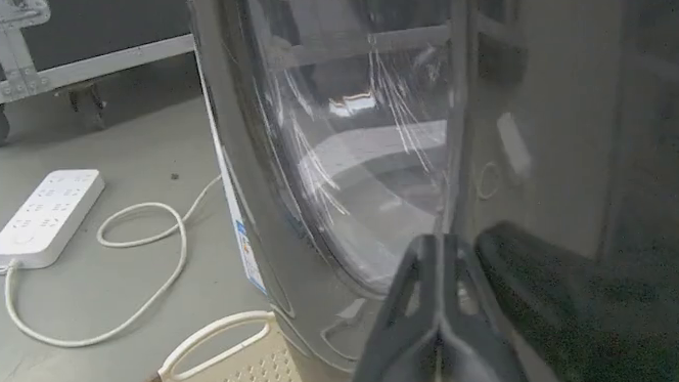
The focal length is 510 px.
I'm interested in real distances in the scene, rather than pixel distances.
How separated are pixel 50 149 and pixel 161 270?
52.3cm

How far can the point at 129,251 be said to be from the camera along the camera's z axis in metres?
0.867

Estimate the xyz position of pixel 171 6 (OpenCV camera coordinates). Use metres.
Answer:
(-0.352, -0.391, 1.160)

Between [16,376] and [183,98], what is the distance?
0.824 meters

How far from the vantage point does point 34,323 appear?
753mm

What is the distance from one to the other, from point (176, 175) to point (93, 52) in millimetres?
297

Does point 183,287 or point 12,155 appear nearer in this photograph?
point 183,287

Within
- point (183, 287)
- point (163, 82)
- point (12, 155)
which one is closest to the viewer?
point (183, 287)

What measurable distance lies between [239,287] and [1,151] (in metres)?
0.713

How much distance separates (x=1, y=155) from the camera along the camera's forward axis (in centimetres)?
115.5

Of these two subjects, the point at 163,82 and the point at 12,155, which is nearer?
the point at 12,155

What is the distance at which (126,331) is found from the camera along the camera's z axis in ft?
2.372

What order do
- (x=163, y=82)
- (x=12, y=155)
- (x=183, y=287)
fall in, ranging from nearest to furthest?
(x=183, y=287), (x=12, y=155), (x=163, y=82)

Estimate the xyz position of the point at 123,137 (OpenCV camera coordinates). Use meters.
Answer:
(-0.467, -0.114, 1.197)

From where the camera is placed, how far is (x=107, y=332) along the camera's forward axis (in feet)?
2.380

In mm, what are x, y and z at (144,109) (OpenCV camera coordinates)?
(-465, -197, 1323)

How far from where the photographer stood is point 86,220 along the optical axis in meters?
0.948

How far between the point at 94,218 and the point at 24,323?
0.784 feet

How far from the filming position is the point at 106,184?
3.417 feet

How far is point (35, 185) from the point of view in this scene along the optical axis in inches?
41.17

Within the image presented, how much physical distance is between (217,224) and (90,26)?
48.9 centimetres

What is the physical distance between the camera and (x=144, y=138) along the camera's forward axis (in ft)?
3.919
